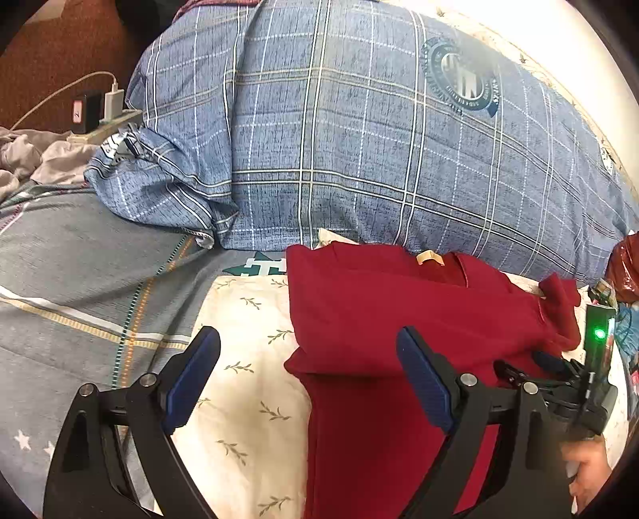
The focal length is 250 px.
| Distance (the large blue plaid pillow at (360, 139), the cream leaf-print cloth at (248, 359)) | 293 millimetres. |
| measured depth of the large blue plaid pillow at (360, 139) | 296 millimetres. |
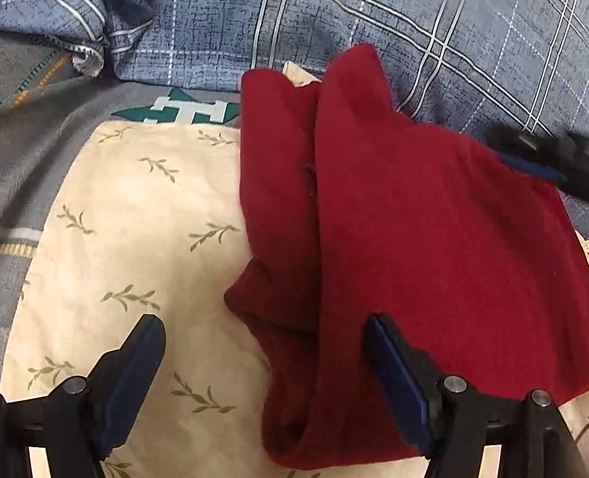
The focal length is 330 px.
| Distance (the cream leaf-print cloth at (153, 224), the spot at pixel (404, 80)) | 236 millimetres. |
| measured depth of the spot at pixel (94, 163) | 161 millimetres. |
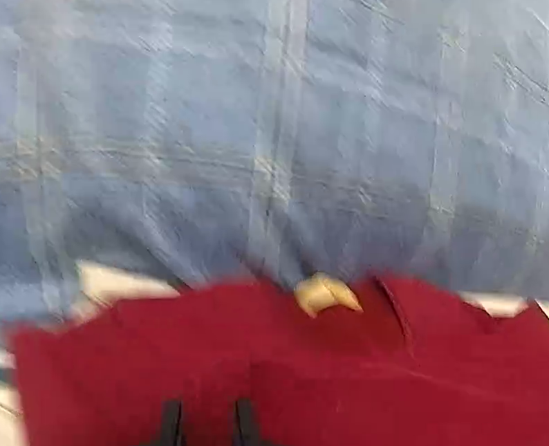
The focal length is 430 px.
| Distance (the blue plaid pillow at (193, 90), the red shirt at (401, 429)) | 224 millimetres. |
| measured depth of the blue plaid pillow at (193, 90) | 252 millimetres. |
